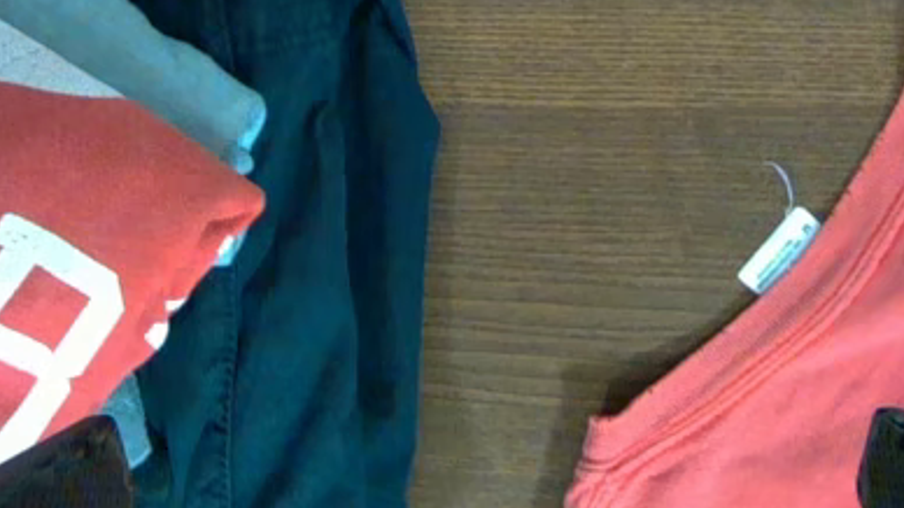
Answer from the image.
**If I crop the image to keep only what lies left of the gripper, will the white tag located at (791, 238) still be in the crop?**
no

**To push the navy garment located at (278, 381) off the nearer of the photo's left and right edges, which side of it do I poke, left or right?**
right

